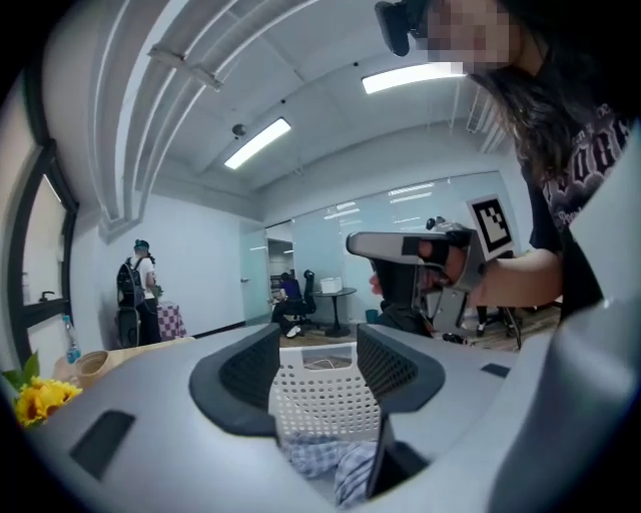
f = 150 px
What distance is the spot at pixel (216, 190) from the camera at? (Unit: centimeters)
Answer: about 267.6 cm
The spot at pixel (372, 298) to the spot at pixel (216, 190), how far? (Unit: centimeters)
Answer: about 376.3 cm
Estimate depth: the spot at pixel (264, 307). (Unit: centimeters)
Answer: about 329.9 cm
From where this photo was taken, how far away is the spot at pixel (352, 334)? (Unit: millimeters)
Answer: about 2296 mm
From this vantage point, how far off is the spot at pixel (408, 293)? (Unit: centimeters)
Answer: about 18.3 cm
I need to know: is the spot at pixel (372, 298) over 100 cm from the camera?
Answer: yes
